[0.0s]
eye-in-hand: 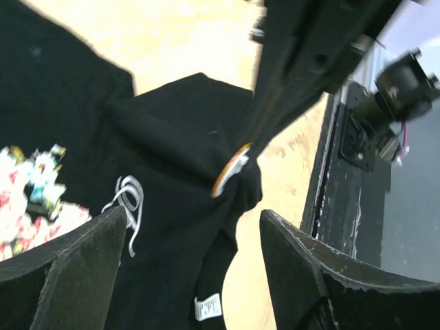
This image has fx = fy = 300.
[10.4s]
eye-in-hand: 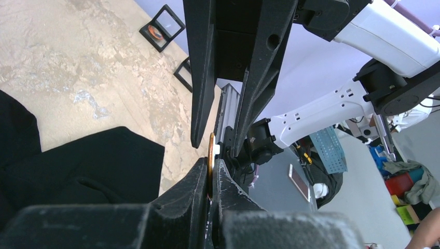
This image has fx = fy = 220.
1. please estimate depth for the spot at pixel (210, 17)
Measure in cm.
Its depth is about 14.6 cm.
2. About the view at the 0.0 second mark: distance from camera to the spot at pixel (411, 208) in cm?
52.2 cm.
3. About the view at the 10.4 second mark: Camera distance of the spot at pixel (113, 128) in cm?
I'd say 37.0 cm.
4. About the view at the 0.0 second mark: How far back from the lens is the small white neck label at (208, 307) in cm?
Approximately 31.7 cm.
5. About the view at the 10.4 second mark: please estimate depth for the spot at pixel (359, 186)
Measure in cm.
Somewhere near 239.0 cm.
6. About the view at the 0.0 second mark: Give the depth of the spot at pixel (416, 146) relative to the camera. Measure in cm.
61.0 cm from the camera.
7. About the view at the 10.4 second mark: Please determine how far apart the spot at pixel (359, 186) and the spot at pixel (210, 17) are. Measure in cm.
Close to 278.5 cm.
